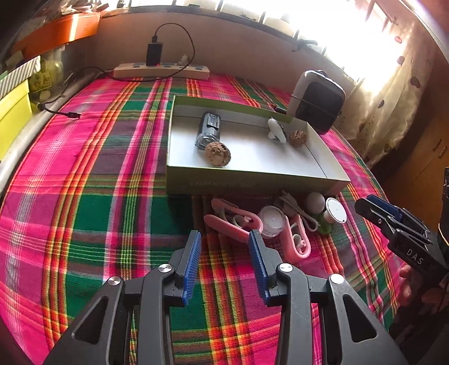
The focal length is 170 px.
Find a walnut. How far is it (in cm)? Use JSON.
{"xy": [217, 154], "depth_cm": 17.1}
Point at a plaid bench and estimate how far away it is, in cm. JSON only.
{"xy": [93, 180], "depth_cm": 13.9}
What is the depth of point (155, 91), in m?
0.285
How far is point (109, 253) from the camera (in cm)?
10.8
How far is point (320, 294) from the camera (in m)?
0.061
